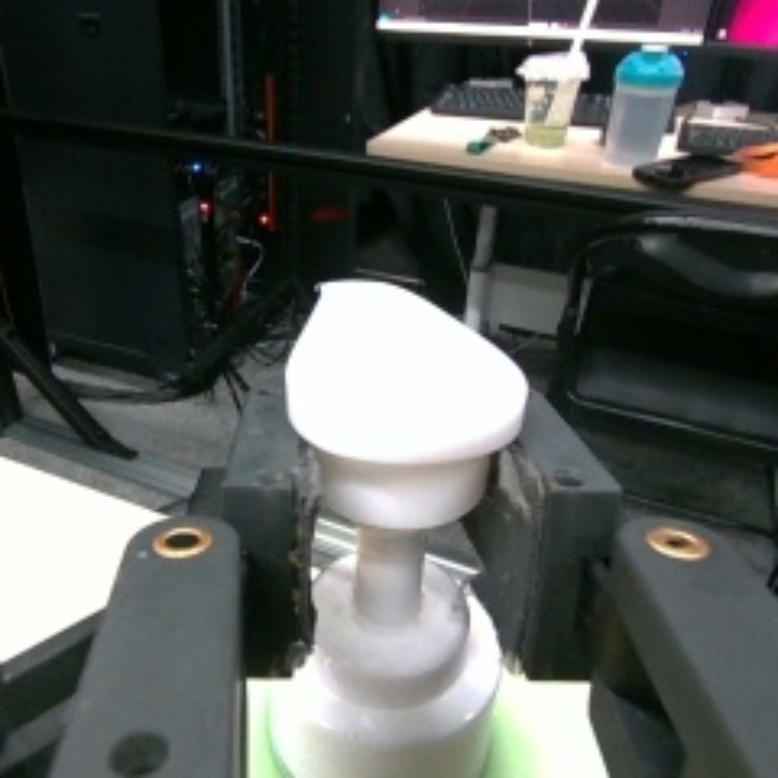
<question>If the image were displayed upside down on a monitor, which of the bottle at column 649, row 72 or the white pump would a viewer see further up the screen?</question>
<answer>the white pump</answer>
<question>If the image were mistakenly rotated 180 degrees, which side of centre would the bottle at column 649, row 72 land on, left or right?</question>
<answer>left</answer>
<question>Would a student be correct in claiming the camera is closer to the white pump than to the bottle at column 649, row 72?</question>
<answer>yes</answer>
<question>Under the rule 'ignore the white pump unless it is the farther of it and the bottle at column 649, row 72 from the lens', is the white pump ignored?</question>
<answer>yes</answer>
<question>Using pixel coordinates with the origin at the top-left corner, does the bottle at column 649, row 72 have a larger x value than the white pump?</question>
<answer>yes</answer>
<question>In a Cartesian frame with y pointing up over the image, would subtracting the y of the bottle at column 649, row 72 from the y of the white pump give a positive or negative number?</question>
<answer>negative</answer>
